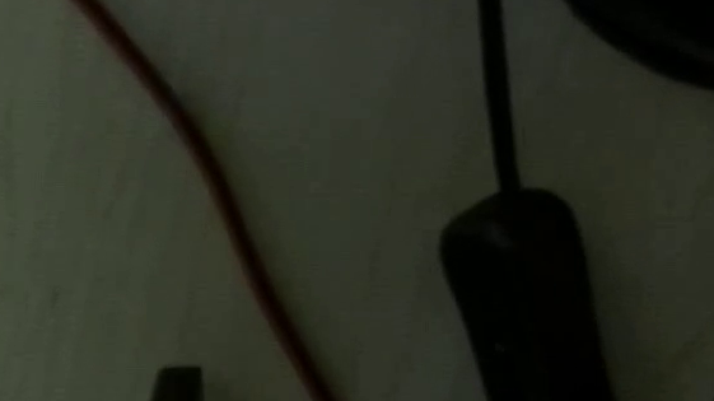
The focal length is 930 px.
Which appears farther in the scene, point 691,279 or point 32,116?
point 691,279

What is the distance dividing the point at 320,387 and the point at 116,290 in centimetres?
3.8

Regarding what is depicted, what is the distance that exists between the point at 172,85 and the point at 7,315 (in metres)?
0.047

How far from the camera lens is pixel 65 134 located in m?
0.149

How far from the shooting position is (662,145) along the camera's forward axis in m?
0.168

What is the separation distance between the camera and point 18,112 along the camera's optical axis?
0.147 metres

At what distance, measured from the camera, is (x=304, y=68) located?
6.08 inches

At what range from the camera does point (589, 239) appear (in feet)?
0.548

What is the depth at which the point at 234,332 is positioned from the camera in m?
0.157

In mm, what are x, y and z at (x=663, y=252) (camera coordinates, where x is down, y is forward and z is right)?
(10, 170, 54)

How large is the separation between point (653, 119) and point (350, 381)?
0.226 feet

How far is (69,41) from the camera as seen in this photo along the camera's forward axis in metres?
0.147

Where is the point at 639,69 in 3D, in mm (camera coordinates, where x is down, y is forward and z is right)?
(-22, 165, 47)

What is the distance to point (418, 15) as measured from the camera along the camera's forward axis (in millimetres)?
157

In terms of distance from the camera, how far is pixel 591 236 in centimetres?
16.7

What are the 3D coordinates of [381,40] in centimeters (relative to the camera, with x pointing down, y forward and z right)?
(-2.6, 15.6, 0.4)

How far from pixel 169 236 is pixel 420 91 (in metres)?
0.048

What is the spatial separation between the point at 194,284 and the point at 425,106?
0.049 metres

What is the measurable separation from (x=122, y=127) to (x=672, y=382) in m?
0.108
